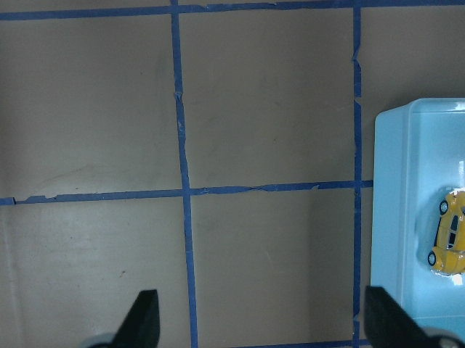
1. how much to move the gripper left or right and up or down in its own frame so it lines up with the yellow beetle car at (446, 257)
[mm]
It's 273 mm to the right and 87 mm down in the gripper's frame.
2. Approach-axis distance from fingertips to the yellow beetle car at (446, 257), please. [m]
Around 0.285 m to go.
